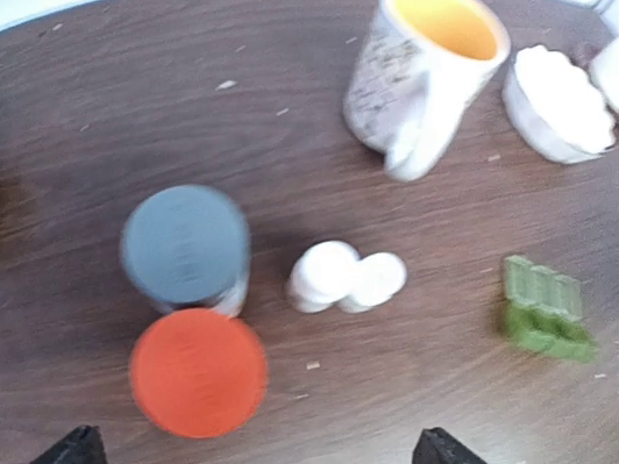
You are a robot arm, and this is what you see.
Q: Someone wants to drag the white bottle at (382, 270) to the container at (185, 237). Do they drag it right or left in the picture?
[a] left [b] right
A: [a] left
Q: In the image, which vertical direction moves the gripper toward the container at (185, 237)?
[a] up [b] down
A: [a] up
